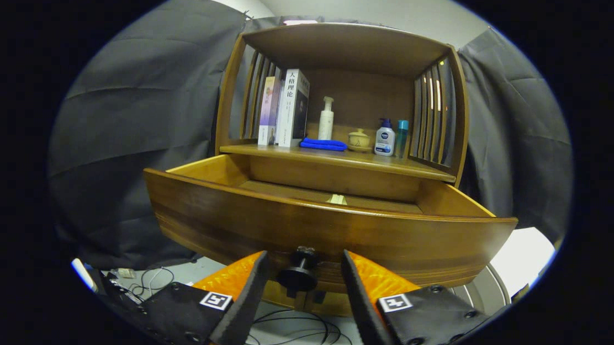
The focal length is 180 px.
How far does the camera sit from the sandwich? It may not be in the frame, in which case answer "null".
null

At which pixel can you see the black drawer knob, and how far away, in inches? It may not be in the frame, in which case answer "null".
<299, 274>, 4.8 inches

Find which of point <302, 258> and point <253, 182> lies farther from the camera.
point <253, 182>

